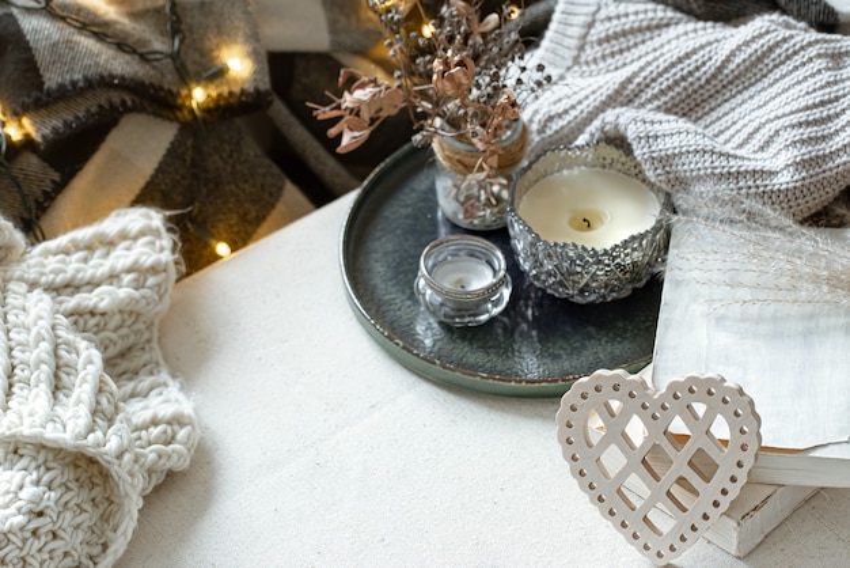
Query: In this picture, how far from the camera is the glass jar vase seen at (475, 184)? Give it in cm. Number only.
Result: 109.4
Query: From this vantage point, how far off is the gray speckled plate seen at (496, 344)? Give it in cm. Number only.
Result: 104.0
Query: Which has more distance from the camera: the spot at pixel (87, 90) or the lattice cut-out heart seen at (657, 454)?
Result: spot at pixel (87, 90)
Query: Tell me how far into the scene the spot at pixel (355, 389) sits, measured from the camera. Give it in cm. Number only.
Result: 103.4
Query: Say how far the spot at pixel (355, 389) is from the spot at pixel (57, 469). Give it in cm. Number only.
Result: 21.0
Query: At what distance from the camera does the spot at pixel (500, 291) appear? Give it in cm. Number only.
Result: 104.3
